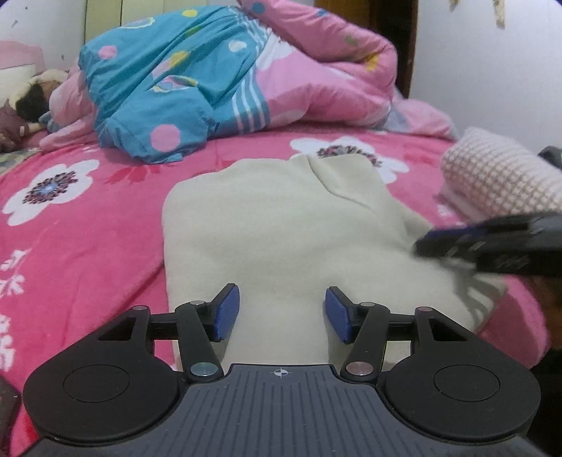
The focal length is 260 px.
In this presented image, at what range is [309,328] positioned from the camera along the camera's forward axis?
0.466 feet

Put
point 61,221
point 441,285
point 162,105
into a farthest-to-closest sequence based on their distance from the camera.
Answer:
point 162,105 → point 61,221 → point 441,285

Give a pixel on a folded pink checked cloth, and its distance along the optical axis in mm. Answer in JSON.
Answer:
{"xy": [499, 176], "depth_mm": 253}

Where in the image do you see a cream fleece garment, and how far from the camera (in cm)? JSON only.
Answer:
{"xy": [281, 225], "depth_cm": 20.0}

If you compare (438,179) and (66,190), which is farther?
(438,179)

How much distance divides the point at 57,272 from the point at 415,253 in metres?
0.34

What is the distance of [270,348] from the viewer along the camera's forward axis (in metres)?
0.13

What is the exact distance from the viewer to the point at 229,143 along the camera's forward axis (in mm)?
541

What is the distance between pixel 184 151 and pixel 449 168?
18.95 inches

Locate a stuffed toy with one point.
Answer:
(32, 98)

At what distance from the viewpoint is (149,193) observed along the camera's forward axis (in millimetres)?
358

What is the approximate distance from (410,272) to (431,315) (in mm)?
101

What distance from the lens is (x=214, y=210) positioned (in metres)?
0.21

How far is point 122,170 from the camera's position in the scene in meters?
0.44

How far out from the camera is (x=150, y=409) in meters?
0.04

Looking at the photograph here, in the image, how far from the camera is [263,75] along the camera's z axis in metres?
0.60

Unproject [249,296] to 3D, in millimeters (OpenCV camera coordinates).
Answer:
(-20, 39, 158)

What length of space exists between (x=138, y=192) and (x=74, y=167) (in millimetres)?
276

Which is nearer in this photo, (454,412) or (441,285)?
(454,412)

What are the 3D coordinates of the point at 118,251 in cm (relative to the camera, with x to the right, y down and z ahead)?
(-17.1, 2.0, 23.9)
